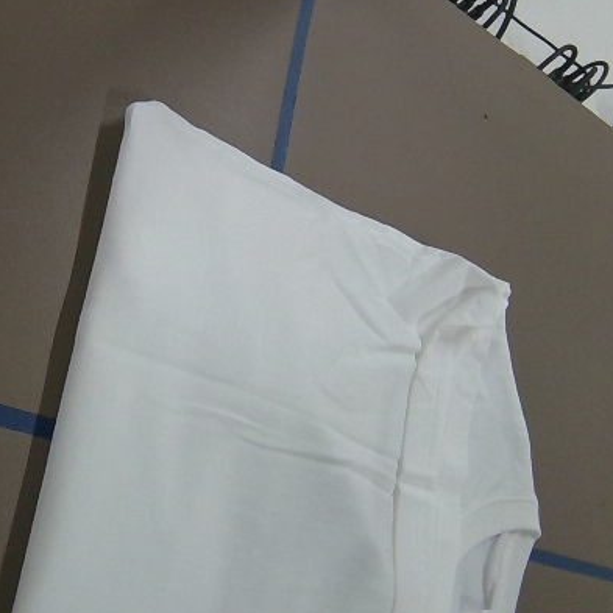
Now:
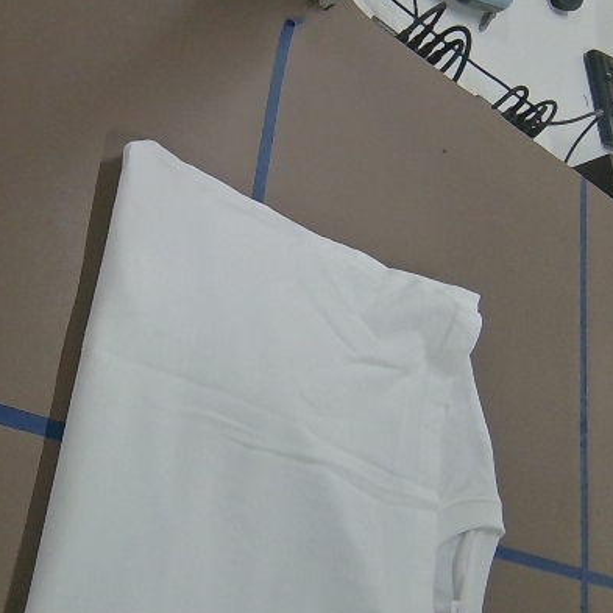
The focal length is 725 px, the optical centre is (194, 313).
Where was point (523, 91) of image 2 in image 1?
[571, 50]
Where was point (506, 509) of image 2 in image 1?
[542, 509]
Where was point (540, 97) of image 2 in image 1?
[589, 58]
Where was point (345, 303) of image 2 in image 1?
[372, 285]
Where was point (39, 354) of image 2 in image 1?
[27, 344]
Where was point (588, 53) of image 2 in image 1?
out of view
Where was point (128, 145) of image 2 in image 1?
[131, 107]
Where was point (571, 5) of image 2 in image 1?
out of view
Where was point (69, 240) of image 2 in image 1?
[63, 216]
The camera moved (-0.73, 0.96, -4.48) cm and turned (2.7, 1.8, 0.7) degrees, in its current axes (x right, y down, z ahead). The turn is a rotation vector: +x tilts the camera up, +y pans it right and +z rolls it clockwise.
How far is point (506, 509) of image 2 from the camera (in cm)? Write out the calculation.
In image 1: (542, 509)
Lens distortion: small
Corrected for the turn = (542, 509) rotated by (-2.7, -1.8, -0.7) degrees = (521, 539)
Parallax in y = 539 - 509 = 30 px
Pixels from centre = 539 - 313 = 226 px
Depth = (focal length * move down - pixels from centre * move ahead) / parallax = (725 * 0.96 - 226 * (-4.48)) / 30 = (696 - (-1012.48)) / 30 = 1708.48 / 30 = 56.9 cm
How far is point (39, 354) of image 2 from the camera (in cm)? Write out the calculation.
In image 1: (27, 344)
Lens distortion: small
Corrected for the turn = (27, 344) rotated by (-2.7, -1.8, -0.7) degrees = (3, 381)
Parallax in x = 3 - 39 = -36 px
Pixels from centre = 3 - 194 = -191 px
Depth = (focal length * move right - pixels from centre * move ahead) / parallax = (725 * (-0.73) - (-191) * (-4.48)) / (-36) = (-529.25 - 855.68) / (-36) = -1384.93 / (-36) = 38.5 cm
